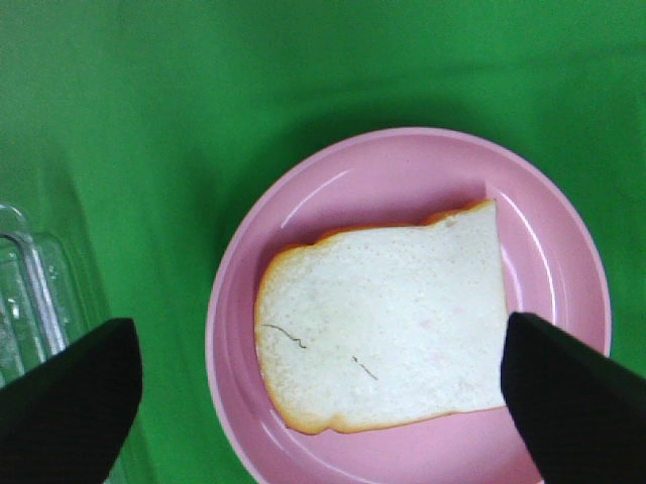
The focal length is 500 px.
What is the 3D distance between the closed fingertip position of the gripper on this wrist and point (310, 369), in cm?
13.5

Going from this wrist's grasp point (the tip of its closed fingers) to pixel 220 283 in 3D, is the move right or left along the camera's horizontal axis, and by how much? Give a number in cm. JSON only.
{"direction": "left", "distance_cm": 4.7}

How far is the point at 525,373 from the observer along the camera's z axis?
110 millimetres

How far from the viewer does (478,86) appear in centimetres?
27.6

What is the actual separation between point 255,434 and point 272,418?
0.012 meters

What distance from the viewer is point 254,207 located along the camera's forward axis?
0.762 feet

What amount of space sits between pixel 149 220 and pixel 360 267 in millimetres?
110

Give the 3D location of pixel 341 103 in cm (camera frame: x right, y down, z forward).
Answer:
(1.1, -6.2, 26.5)

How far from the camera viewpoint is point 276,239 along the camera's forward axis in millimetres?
251

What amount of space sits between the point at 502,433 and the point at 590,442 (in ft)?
0.728

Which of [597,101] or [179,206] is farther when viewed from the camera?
[597,101]

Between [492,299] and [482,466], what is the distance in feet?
0.325

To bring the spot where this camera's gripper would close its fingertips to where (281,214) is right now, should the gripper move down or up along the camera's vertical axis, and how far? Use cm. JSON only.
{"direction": "up", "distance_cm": 3.5}

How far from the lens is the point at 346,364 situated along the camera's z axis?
0.250 meters

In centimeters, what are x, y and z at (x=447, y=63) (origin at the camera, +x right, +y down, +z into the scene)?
(6.9, -8.5, 27.2)

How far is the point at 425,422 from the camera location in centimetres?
28.1

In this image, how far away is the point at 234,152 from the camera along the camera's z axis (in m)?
0.259

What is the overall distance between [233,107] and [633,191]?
0.235m

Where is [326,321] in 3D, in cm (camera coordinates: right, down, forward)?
(0.3, 5.0, 24.8)

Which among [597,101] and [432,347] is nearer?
[432,347]

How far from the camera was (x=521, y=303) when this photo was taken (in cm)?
28.3

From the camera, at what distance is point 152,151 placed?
253 mm

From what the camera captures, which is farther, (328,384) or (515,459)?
(515,459)

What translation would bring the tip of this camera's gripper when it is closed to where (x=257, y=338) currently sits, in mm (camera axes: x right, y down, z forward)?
(-31, 27, 125)

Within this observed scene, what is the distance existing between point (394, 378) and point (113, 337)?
0.178 meters
